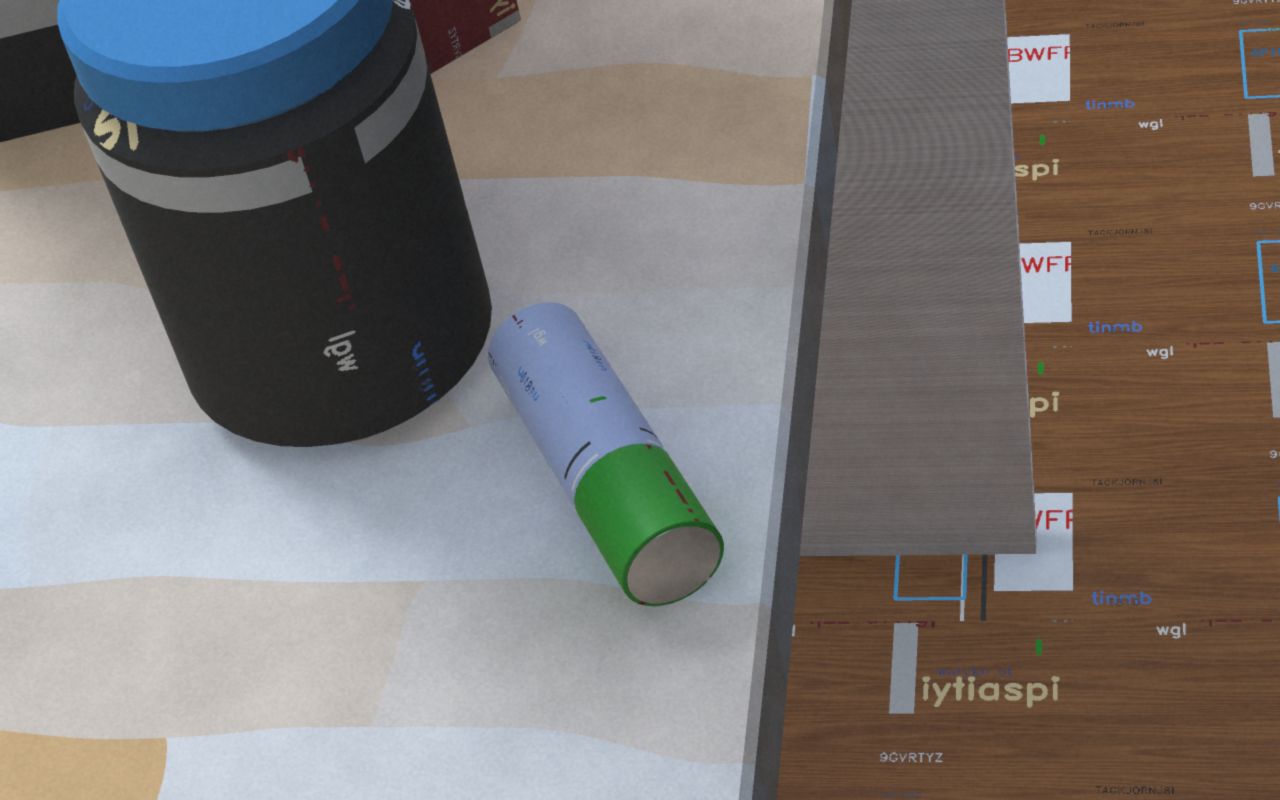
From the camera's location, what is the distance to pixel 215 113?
43.8cm

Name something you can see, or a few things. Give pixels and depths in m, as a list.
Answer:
- battery [605,456]: 0.461 m

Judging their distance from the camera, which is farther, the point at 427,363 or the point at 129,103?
the point at 427,363

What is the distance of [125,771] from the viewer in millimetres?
452

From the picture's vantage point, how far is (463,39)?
1.928ft

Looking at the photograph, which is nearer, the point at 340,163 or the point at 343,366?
the point at 340,163

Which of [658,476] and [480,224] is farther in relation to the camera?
[480,224]

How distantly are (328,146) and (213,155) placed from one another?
0.02 metres

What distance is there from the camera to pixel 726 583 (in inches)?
18.18

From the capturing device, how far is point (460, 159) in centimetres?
56.3

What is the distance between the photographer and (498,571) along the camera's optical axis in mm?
473

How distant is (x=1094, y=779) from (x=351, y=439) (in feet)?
3.57

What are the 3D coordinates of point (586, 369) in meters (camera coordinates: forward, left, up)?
(0.479, 0.011, 0.006)

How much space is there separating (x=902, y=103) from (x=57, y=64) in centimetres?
84.3

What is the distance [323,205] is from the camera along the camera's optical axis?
45.4 centimetres

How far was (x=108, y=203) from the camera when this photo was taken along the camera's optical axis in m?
0.57

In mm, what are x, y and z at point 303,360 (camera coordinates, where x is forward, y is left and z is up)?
(478, 66, 8)

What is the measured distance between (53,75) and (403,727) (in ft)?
0.71
